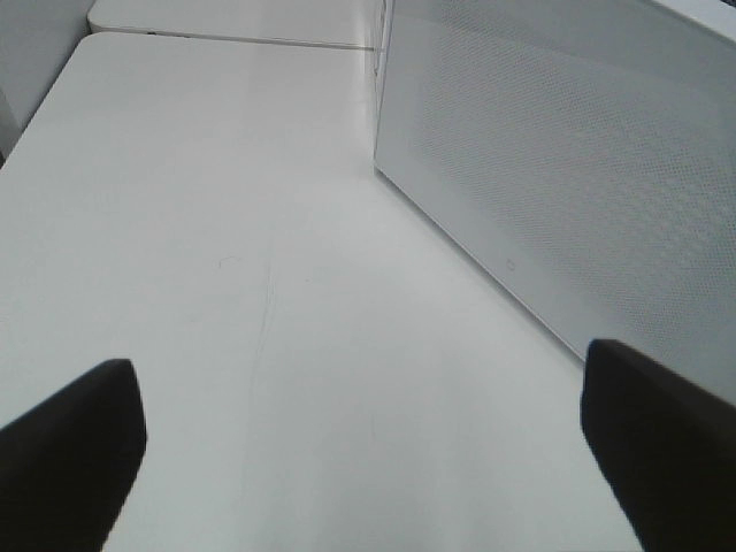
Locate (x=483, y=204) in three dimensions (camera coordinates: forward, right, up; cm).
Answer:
(43.6, 9.0, 3.6)

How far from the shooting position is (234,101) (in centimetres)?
60.9

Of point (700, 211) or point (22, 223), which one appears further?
point (22, 223)

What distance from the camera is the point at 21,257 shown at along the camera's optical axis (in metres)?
0.450

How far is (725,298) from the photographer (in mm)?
305

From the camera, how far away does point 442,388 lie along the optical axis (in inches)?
15.71

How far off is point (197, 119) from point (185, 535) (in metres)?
0.401

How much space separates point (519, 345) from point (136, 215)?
333 millimetres

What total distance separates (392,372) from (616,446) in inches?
11.86

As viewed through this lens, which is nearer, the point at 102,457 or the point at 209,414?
the point at 102,457

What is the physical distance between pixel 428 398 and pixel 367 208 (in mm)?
190

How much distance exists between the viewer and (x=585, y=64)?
0.316 meters

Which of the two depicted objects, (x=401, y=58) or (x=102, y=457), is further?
(x=401, y=58)

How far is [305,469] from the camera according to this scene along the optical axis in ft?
1.162

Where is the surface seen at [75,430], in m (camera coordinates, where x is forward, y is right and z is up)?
(0.095, -0.048, -0.030)

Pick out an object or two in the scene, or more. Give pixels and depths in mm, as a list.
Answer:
- microwave (575, 173): 353 mm

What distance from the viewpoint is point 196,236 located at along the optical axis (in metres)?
0.478

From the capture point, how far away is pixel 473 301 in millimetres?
451
